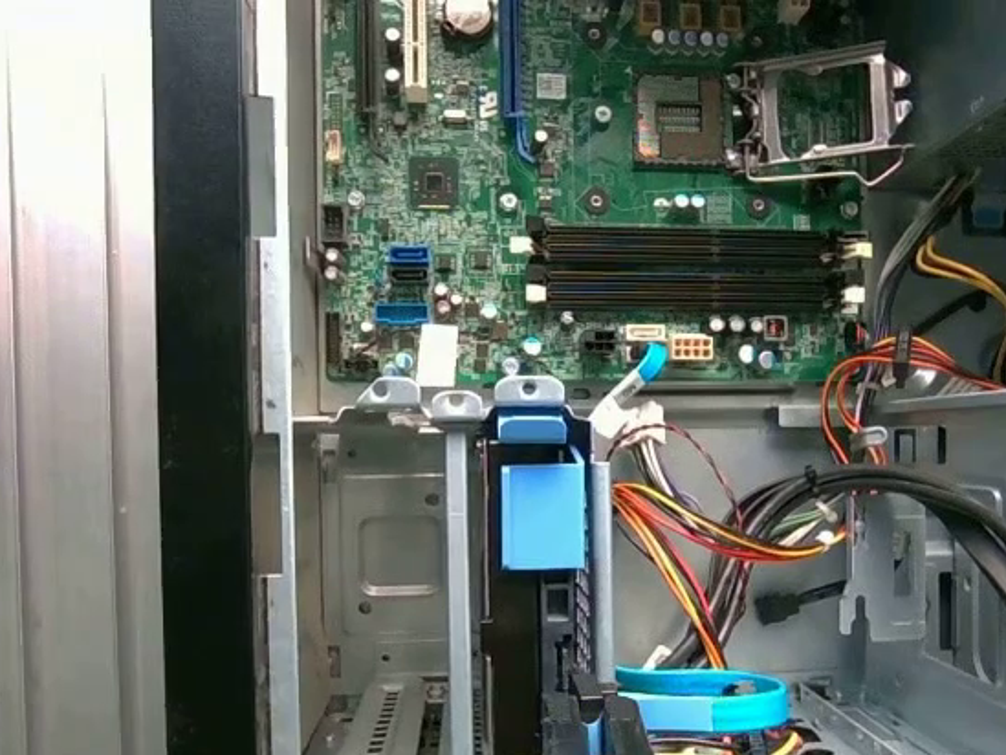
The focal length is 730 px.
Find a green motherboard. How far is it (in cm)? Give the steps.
Location: (534, 193)
Endpoints: (323, 192), (860, 192)
Apparent span = 860 − 323 = 537 px
Real span ≈ 24.0 cm
Depth = focal length × real span ÷ apparent span = 730 × 24.0 ÷ 537 = 32.6 cm
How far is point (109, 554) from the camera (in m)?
0.32
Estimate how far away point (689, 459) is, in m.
0.34
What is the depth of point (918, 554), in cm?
29.2
